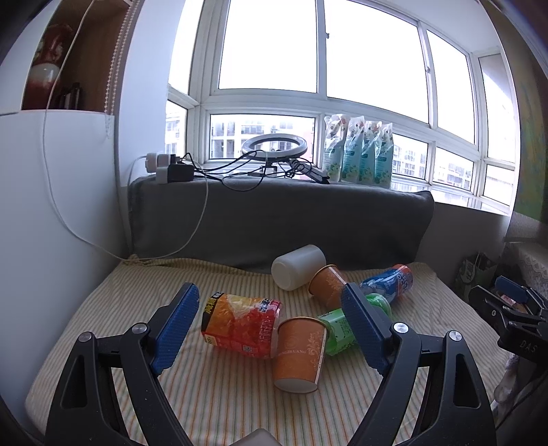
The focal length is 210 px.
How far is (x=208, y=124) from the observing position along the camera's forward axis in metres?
1.11

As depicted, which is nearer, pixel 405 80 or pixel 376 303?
pixel 376 303

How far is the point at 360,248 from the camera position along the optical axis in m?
0.51

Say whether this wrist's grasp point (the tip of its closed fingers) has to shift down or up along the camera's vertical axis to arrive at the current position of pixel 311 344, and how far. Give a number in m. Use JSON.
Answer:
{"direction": "down", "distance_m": 0.100}

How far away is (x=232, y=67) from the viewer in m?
0.98

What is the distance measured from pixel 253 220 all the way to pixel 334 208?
190 mm

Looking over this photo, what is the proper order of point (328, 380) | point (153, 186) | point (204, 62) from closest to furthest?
point (328, 380) → point (153, 186) → point (204, 62)

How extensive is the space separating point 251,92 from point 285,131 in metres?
0.32

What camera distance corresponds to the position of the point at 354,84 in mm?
1038

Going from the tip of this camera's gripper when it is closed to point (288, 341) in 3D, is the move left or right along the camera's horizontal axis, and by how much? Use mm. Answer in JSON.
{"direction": "right", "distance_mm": 21}

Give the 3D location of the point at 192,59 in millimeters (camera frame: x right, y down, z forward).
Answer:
(-459, -989, 882)

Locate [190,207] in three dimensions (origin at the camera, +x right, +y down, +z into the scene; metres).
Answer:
(-0.184, -0.047, 0.463)

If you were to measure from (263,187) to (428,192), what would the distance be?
1.571 ft

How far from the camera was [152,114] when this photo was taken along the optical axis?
56.2cm

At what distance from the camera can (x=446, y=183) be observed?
1.23 meters

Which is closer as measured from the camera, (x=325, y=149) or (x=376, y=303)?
(x=376, y=303)

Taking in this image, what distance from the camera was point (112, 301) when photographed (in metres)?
0.31

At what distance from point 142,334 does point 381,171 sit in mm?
753

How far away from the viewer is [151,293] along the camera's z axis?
36.0cm

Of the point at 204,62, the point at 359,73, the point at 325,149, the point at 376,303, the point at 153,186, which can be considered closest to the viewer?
the point at 376,303

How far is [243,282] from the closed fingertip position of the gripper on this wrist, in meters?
0.31

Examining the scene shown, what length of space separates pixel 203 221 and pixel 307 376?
387 millimetres

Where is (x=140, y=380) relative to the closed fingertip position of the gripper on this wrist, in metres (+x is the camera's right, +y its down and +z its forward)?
(-0.041, 0.014, -0.086)

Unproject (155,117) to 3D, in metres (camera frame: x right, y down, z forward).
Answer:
(-0.400, -0.386, 0.583)

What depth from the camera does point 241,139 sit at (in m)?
1.18

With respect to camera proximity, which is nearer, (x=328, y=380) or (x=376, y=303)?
(x=328, y=380)

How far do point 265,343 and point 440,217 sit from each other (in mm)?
629
